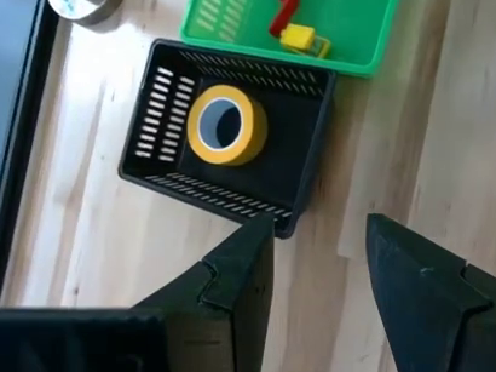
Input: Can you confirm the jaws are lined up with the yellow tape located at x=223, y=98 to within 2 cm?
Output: Nope.
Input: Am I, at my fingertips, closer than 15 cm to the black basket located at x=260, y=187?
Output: Nope.
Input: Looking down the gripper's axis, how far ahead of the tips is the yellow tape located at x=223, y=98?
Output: Roughly 8 in.
